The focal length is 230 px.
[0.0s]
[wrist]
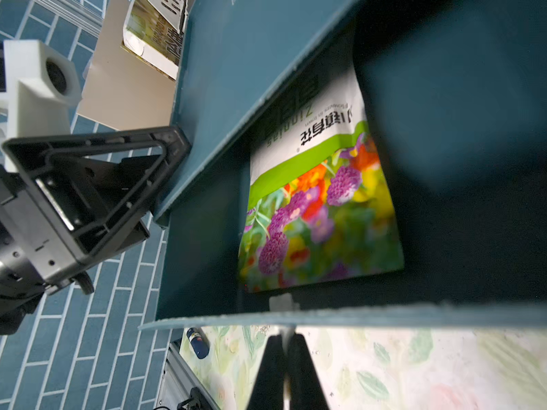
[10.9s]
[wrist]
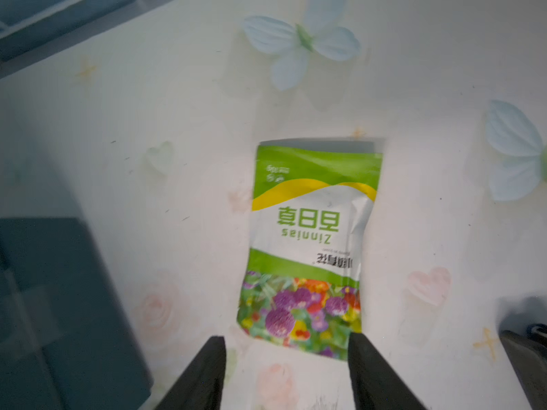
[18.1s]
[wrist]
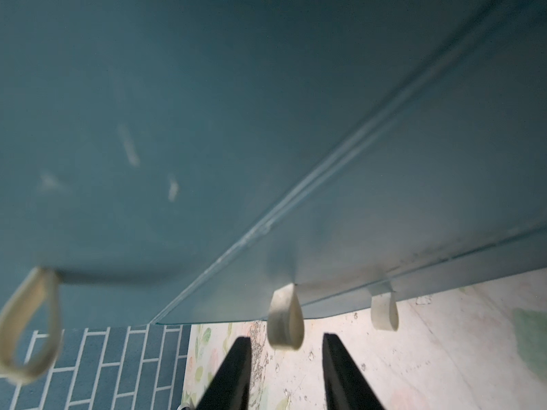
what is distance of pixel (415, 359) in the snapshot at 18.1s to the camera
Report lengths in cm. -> roughly 14.8cm
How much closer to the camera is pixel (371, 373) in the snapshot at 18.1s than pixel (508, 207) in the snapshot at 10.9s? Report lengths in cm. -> 2.8cm
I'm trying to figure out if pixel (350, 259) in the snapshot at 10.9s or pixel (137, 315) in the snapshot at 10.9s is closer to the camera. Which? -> pixel (350, 259) in the snapshot at 10.9s
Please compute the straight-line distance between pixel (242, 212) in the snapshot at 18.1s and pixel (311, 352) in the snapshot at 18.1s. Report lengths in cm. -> roughly 22.9cm
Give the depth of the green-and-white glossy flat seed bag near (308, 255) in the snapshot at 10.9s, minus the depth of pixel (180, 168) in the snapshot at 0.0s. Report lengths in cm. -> 8.4cm
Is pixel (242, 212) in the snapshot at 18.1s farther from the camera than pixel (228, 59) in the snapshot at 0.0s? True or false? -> false
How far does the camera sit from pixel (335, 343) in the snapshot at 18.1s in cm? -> roughly 8.0cm
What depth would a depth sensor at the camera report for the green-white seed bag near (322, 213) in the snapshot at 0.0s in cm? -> roughly 10.5cm
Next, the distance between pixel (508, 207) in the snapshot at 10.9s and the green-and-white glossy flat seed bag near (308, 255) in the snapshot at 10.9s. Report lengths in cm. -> roughly 18.2cm
